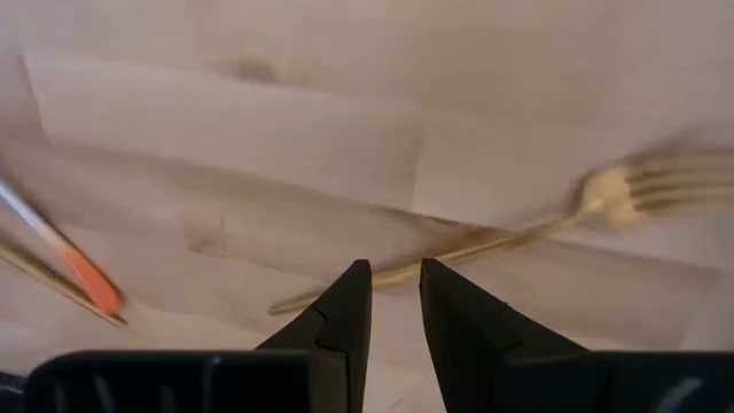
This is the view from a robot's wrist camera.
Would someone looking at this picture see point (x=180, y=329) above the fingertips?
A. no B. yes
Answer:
A
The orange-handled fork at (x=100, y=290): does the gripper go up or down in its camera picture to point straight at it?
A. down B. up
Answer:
A
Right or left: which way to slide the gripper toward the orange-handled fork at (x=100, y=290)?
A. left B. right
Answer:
A
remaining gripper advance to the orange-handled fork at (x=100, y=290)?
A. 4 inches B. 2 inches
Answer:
A
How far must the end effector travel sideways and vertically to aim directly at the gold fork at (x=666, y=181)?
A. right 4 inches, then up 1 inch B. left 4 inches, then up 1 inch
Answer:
A
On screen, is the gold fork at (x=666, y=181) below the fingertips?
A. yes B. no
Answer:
B
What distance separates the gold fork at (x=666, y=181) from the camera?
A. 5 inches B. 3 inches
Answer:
A
